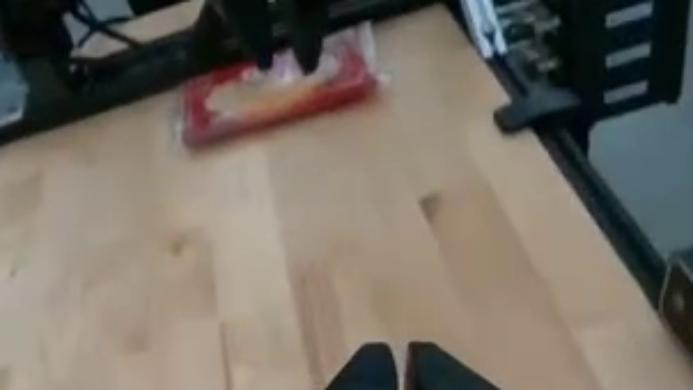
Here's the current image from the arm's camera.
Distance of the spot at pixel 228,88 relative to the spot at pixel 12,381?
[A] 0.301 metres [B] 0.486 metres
[A]

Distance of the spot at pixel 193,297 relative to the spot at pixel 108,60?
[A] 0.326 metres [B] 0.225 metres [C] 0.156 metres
[A]

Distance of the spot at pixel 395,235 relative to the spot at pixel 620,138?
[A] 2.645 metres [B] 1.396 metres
[B]

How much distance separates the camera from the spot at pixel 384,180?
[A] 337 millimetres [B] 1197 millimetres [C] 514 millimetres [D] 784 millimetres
[C]

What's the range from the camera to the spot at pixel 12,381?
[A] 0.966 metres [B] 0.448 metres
[B]

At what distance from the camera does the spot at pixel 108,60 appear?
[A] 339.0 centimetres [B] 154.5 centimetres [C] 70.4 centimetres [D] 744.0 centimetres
[C]

